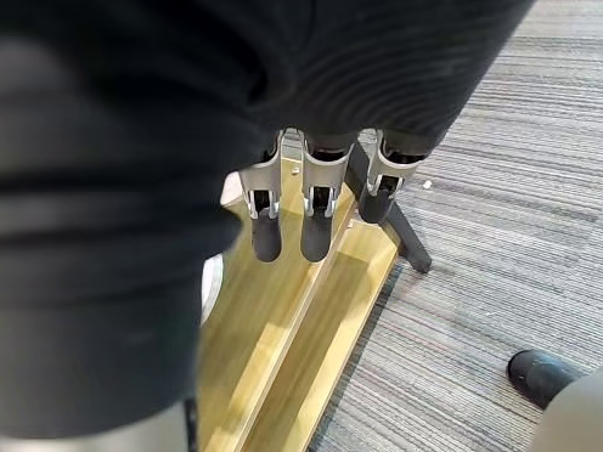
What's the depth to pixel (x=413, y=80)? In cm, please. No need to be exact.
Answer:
Roughly 6 cm from the viewpoint.
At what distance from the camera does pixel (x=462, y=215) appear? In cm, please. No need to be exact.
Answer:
Somewhere near 58 cm.
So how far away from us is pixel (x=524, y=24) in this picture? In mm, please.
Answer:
637 mm or so.
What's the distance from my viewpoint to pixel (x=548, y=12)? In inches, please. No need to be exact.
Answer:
Looks like 25 in.
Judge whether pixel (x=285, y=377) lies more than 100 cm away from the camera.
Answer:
No
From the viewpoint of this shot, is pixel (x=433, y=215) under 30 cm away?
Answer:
No
